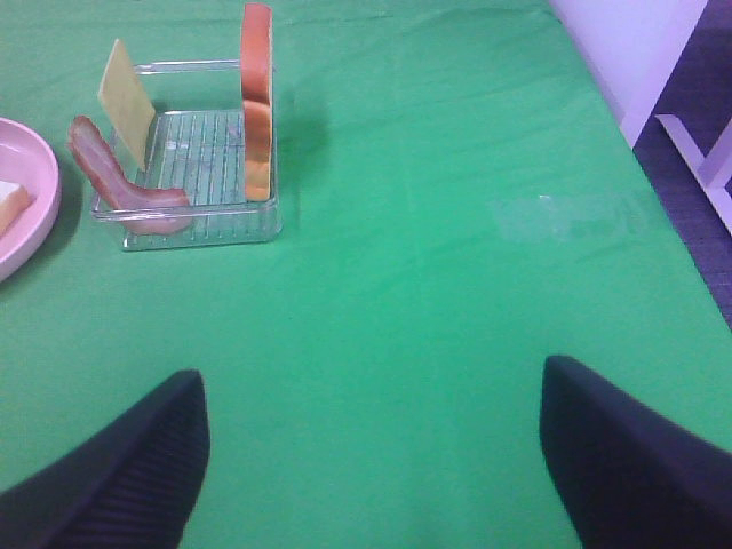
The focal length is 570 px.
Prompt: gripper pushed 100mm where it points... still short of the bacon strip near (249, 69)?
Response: Yes

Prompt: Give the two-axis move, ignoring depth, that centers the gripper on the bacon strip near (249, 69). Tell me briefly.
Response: Shift 73mm left and 51mm up.

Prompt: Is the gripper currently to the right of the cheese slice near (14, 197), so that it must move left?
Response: Yes

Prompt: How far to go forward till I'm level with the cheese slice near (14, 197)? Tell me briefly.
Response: That'd be 343mm.

